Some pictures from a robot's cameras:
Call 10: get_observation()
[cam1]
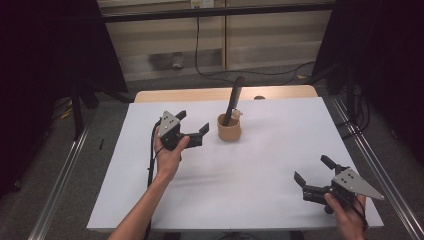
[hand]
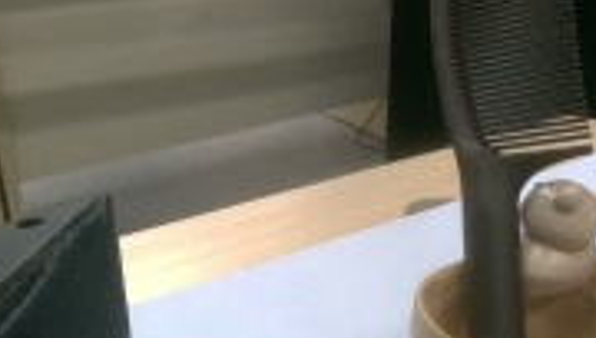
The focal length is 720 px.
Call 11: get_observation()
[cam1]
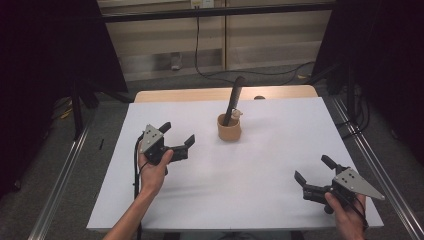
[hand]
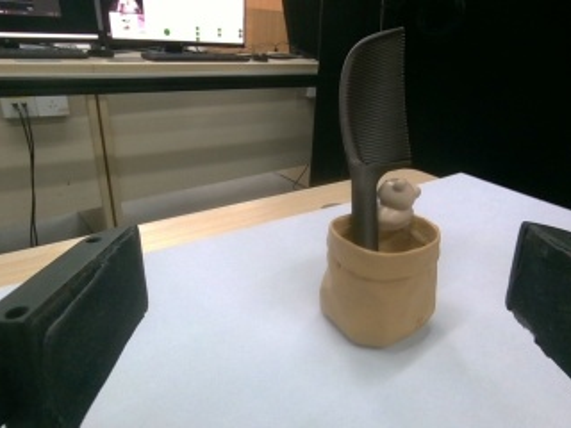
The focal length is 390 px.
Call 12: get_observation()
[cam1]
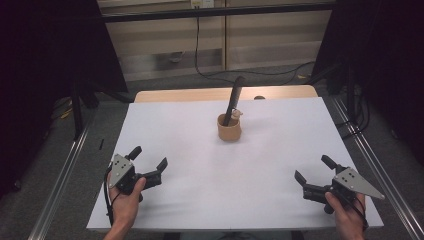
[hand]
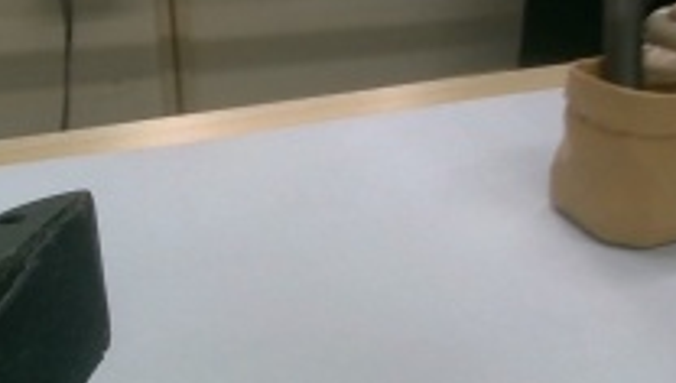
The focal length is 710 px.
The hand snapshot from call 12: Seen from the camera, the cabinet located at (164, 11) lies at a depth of 1.436 meters.
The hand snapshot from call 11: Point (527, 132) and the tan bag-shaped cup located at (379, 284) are 0.897 meters apart.
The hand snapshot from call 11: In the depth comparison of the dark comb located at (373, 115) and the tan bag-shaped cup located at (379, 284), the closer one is the tan bag-shaped cup.
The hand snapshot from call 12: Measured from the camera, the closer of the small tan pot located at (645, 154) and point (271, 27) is the small tan pot located at (645, 154).
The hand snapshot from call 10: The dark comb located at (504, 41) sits 0.225 meters from the camera.
